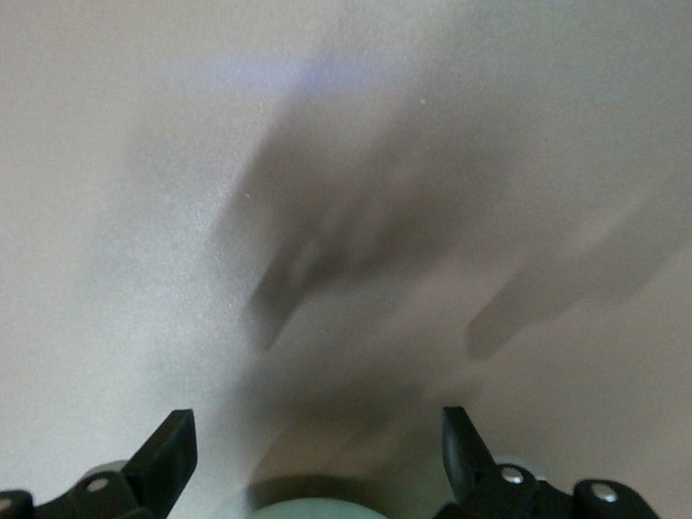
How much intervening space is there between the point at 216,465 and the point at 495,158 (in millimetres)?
198

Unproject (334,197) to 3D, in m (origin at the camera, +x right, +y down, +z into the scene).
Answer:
(-0.005, -0.022, 0.147)

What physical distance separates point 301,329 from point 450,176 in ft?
0.279

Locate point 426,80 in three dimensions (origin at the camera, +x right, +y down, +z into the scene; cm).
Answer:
(2.4, -5.6, 12.8)

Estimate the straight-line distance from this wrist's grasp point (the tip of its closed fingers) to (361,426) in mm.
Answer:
42

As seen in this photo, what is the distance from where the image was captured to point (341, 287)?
0.164m

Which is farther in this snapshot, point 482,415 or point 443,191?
point 482,415

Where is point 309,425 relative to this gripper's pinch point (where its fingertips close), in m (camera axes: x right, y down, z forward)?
(-0.008, 0.019, 0.036)

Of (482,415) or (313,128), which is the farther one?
(482,415)

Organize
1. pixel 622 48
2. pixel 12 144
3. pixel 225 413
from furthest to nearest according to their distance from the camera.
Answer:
pixel 225 413
pixel 12 144
pixel 622 48

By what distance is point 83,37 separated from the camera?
0.128 m

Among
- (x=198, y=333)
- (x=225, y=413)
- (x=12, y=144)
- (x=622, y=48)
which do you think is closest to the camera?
(x=622, y=48)

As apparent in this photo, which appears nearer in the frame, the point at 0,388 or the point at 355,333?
the point at 355,333

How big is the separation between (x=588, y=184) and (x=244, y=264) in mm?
126

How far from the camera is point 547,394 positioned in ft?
0.597

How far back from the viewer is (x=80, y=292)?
0.564 ft

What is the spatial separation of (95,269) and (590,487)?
0.180 metres

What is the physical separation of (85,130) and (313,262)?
90 mm

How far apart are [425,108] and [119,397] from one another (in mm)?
187

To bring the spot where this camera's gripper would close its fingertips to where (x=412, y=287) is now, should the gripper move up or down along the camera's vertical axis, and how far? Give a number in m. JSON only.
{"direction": "up", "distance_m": 0.050}

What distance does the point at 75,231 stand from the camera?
159mm

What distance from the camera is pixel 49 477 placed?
8.92 inches

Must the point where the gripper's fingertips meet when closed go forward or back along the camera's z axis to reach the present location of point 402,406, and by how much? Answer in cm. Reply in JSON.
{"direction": "forward", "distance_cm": 2.6}

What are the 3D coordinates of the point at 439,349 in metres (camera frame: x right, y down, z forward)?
(0.038, 0.037, 0.174)

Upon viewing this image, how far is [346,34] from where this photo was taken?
0.124 m

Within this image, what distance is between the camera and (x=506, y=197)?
14.3cm

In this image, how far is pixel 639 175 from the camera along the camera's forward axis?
0.137 metres
